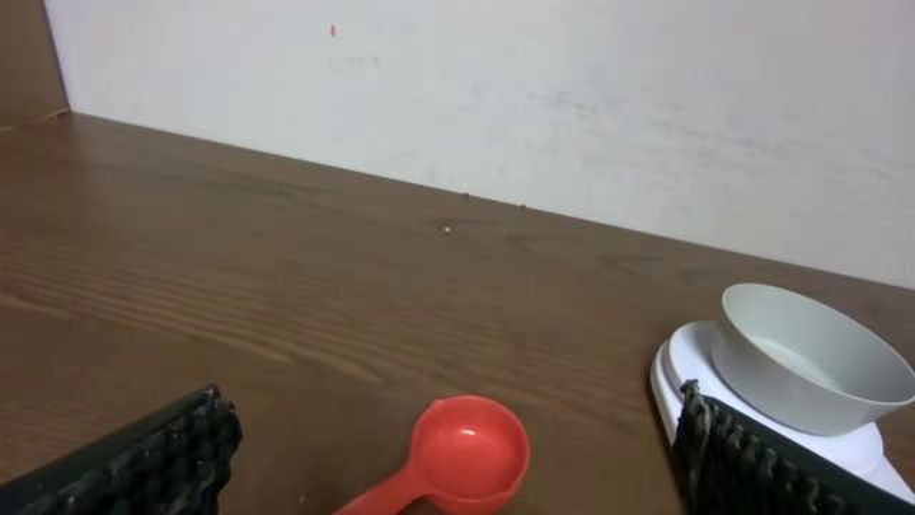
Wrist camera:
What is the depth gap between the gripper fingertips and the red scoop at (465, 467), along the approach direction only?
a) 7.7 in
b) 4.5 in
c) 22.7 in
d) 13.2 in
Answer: b
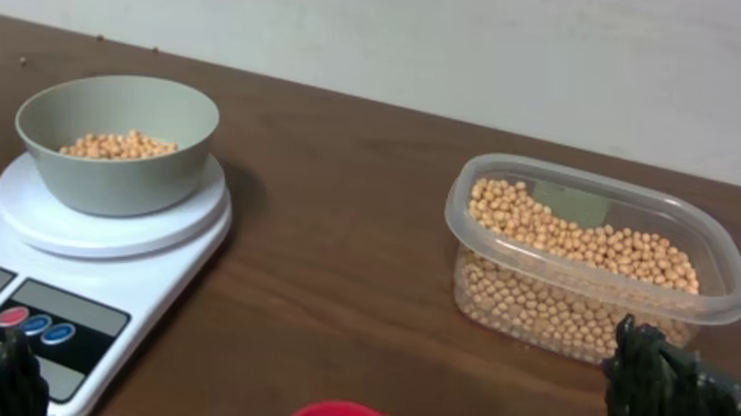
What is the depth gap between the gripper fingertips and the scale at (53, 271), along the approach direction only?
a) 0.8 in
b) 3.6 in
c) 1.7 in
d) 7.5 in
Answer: d
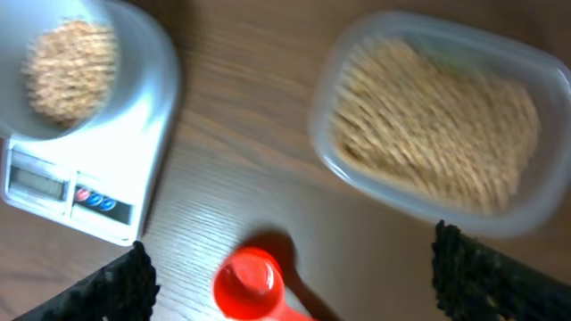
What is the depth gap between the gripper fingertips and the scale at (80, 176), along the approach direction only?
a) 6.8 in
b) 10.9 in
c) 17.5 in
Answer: a
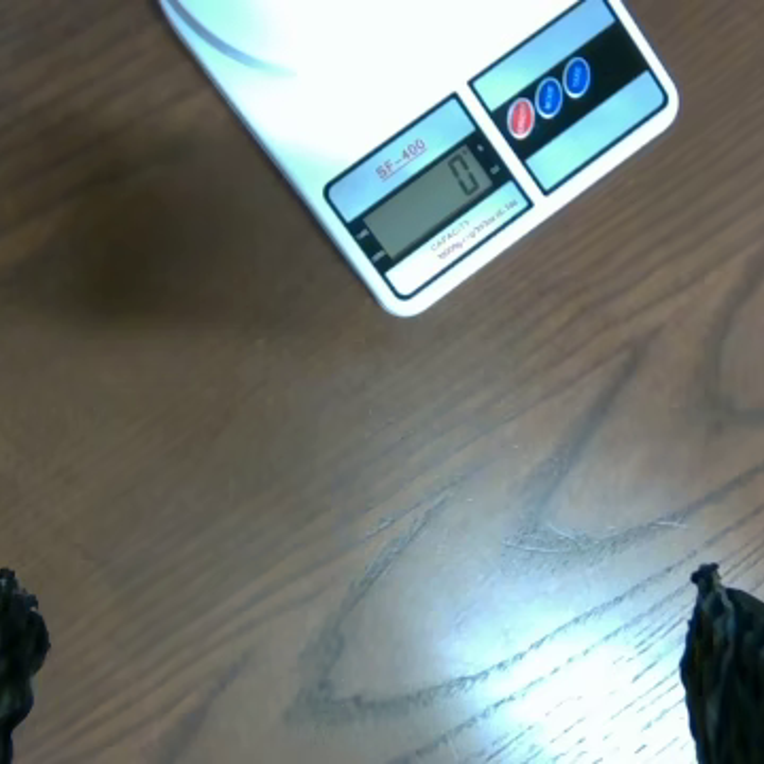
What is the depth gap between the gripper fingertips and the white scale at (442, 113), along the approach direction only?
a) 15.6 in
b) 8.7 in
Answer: b
